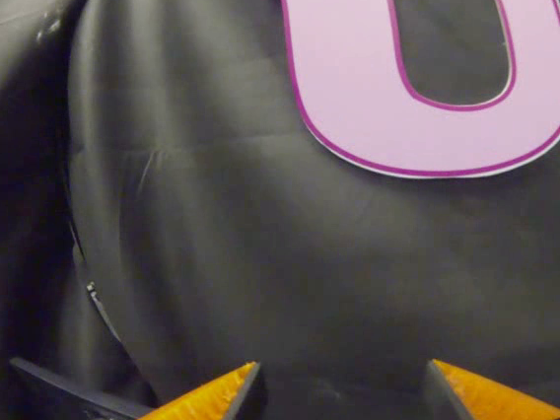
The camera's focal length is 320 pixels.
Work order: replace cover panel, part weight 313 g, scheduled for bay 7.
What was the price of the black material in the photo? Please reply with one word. Unknown
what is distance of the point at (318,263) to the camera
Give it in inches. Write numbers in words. Eleven inches.
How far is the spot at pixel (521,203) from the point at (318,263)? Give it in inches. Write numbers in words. Eight inches.
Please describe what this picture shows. The picture shows a black, slightly creased sheet of material with a zipper at the left, a pink curved shape with a darker border at the upper right, and two orange gripper tips at the bottom edge.
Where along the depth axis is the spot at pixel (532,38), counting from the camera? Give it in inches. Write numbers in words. Seven inches.
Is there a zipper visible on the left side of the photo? Yes, there is.
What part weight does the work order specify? It specifies 313 g.
